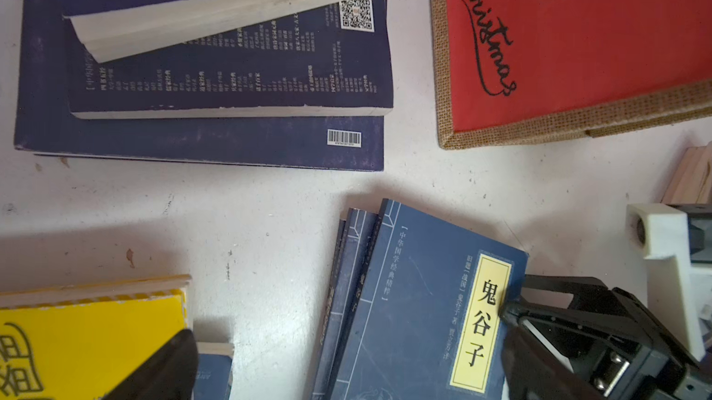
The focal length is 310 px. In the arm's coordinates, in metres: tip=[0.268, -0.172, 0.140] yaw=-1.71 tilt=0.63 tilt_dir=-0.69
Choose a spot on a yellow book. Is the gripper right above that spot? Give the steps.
Yellow book: pixel (4, 373)
Going straight down, the gripper lands at: (281, 260)
Error right in the image ≈ -0.126 m
Error up in the image ≈ -0.030 m
Image right, in the arm's axes = (cos(yaw), sin(yaw)) = (cos(-1.71), sin(-1.71)) = (-0.139, -0.990)
Image up, in the arm's axes = (-sin(yaw), cos(yaw)) = (0.990, -0.139)
Move = error right · image right + error up · image up = -0.126 · (-0.139, -0.990) + (-0.030) · (0.990, -0.139) = (-0.012, 0.129) m
New position = tip + move = (0.268, -0.172) + (-0.012, 0.129) = (0.256, -0.043) m
Length of the move = √((-0.012)² + 0.129²) = 0.130 m
Lined up (within 0.02 m)? 0.130 ≥ 0.02, so no
